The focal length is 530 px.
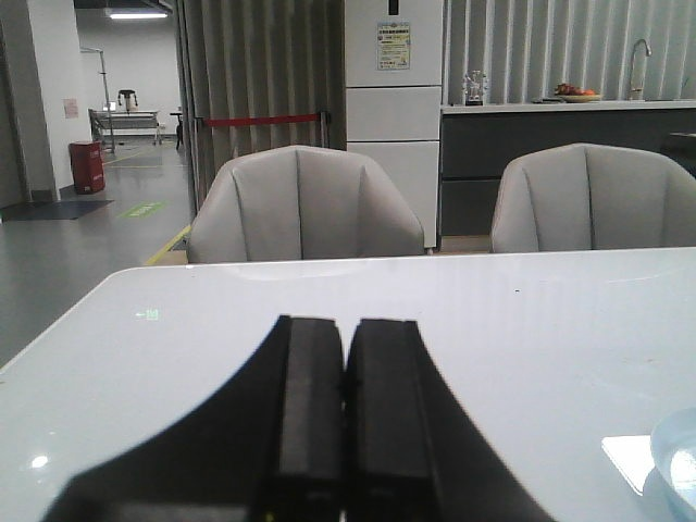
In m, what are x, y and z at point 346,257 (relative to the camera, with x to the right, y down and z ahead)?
(-0.005, 0.045, 1.180)

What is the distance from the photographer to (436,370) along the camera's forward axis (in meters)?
0.096

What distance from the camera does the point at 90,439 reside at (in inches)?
17.69

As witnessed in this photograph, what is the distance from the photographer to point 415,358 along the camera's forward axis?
0.099 meters

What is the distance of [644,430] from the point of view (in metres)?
0.445

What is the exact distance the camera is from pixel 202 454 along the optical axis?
0.225 ft

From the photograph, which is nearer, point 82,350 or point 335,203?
point 82,350

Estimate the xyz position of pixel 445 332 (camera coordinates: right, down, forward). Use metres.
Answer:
(0.115, 0.114, 0.637)

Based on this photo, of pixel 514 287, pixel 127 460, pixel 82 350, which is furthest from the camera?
pixel 514 287

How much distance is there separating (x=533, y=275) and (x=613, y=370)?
0.969 feet

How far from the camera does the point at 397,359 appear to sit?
97 mm

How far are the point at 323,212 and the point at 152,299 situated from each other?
1.643 feet

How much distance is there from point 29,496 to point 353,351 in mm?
400

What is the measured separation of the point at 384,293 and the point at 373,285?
1.38 inches

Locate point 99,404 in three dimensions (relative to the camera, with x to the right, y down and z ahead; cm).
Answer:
(-23.3, 15.6, 50.3)

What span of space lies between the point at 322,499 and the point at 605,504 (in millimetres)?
377

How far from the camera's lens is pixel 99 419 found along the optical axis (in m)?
0.479

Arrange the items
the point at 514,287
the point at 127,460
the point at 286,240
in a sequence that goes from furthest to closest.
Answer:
the point at 286,240
the point at 514,287
the point at 127,460

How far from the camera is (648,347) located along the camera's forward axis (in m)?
0.590

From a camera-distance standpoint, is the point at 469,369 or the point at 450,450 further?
the point at 469,369

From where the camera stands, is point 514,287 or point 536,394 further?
point 514,287

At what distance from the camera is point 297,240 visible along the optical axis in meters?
1.196

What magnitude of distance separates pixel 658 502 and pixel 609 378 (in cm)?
17.1
